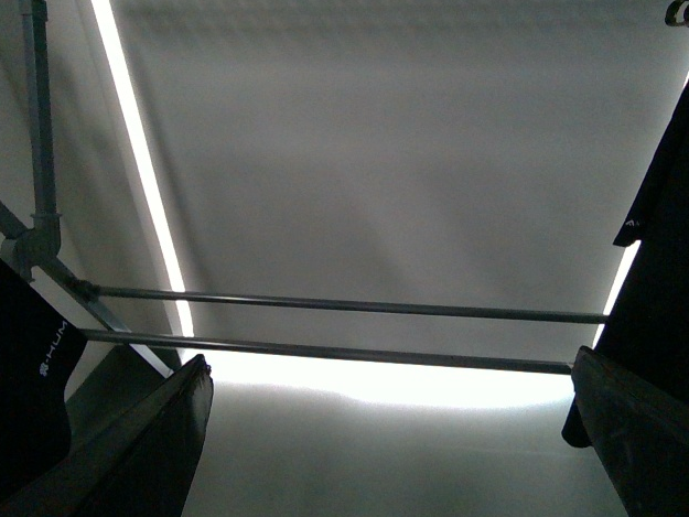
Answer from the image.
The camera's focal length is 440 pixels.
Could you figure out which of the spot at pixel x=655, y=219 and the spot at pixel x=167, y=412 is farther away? The spot at pixel x=655, y=219
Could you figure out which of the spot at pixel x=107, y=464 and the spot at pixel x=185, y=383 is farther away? The spot at pixel x=185, y=383
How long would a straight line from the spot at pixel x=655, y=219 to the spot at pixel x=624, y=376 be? About 746mm
